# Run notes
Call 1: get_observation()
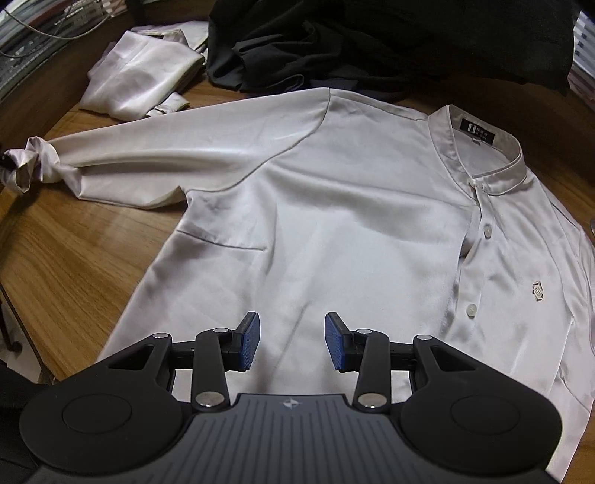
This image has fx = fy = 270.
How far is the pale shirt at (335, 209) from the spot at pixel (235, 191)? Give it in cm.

About 8.6 centimetres

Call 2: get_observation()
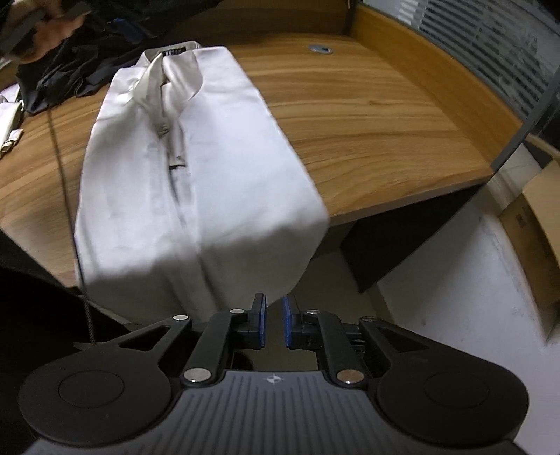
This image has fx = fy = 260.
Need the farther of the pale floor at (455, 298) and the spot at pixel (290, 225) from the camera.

The pale floor at (455, 298)

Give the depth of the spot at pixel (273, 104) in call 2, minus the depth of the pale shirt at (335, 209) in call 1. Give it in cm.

13.2 centimetres

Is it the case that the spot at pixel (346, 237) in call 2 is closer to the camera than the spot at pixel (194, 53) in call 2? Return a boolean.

False

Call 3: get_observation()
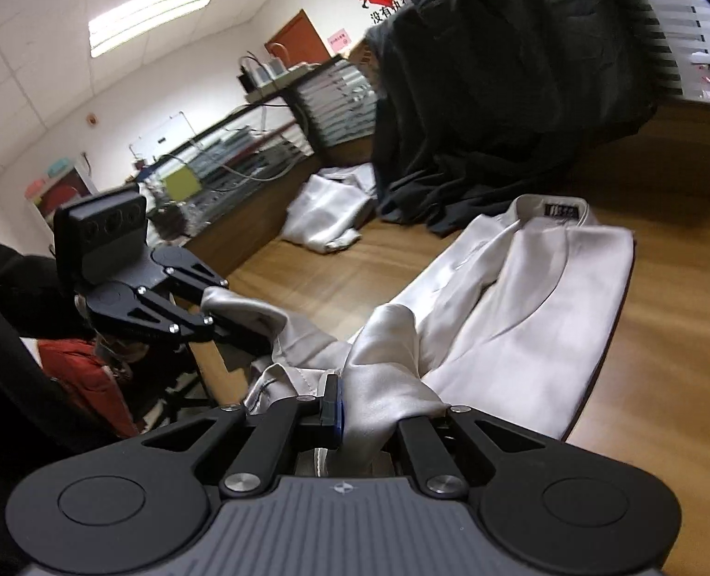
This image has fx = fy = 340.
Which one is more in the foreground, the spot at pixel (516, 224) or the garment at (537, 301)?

The garment at (537, 301)

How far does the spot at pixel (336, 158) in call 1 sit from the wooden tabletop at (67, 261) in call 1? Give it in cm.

About 29.6 centimetres

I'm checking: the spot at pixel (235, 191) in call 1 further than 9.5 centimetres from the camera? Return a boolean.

True

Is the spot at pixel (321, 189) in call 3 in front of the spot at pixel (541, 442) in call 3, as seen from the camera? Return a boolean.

False

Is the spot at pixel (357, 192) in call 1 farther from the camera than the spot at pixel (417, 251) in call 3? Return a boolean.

False

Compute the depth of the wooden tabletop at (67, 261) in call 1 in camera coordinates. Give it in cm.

About 22.5 centimetres

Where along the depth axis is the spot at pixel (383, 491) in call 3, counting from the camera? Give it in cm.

About 5.3 centimetres

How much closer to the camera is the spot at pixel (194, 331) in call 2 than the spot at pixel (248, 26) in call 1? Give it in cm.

23.9 centimetres

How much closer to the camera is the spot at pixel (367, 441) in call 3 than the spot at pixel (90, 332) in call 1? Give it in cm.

10.9 centimetres

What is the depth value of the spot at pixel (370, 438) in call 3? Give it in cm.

About 8.3 centimetres

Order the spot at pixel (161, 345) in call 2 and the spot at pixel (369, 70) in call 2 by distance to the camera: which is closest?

The spot at pixel (161, 345) in call 2

